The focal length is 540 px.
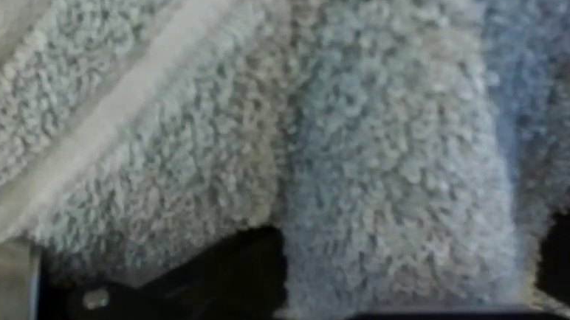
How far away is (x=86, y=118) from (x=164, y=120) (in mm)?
15

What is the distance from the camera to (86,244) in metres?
0.108

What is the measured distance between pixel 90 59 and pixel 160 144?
0.79 inches

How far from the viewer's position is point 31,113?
0.102 m

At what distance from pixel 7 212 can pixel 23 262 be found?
1.2cm

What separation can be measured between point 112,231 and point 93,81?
1.18 inches

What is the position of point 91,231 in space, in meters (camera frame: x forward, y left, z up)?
(0.108, 0.038, -0.014)

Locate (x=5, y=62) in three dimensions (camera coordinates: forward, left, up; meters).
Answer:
(0.101, 0.052, 0.018)

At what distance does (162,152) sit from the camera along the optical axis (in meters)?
0.104

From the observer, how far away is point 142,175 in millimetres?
106

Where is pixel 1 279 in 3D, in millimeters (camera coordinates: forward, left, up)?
(100, 51, -21)

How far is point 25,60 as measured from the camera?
100 mm

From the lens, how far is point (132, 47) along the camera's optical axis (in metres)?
0.099

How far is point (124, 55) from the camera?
0.326 ft

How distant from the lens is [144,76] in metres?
0.101

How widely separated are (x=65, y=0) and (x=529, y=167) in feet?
0.323

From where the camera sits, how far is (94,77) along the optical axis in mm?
100

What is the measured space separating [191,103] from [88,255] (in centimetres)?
3.7
